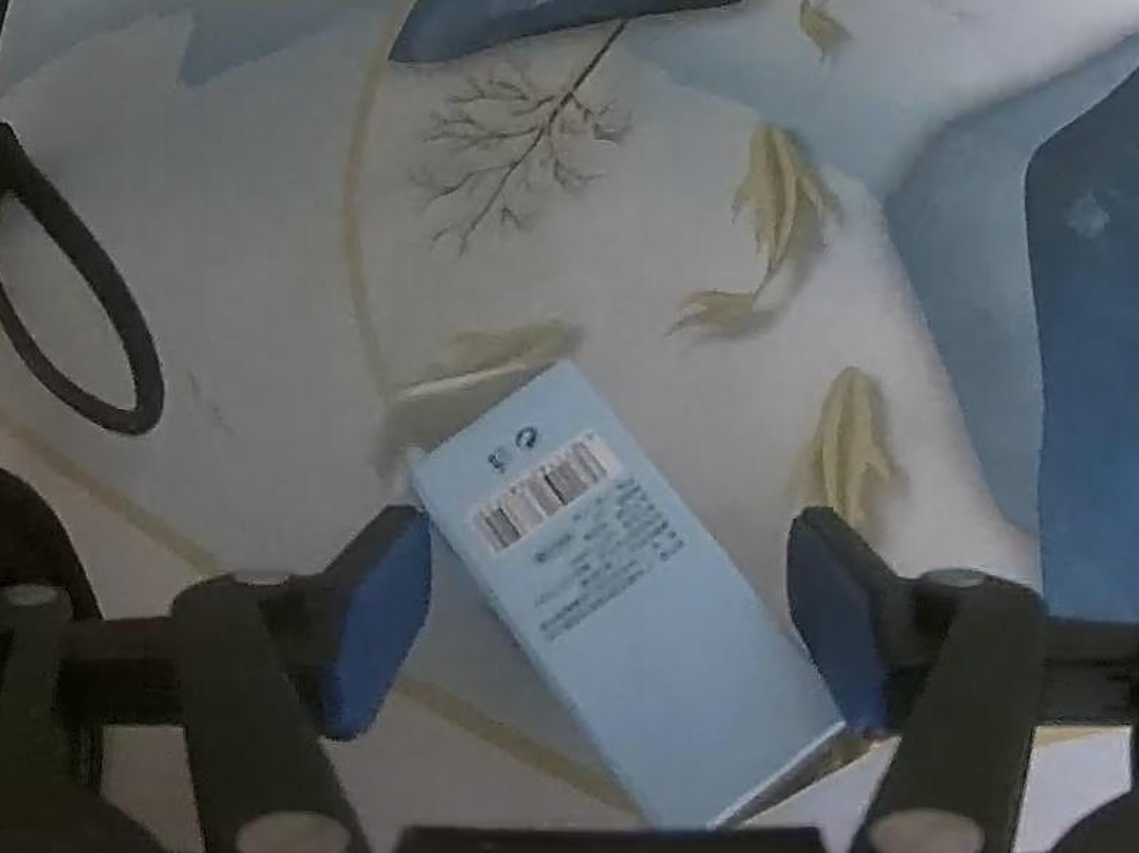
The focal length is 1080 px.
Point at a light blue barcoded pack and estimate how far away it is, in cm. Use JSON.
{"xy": [697, 698], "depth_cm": 12.5}
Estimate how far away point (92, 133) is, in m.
0.239
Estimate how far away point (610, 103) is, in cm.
22.5
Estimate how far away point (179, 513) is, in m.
0.189
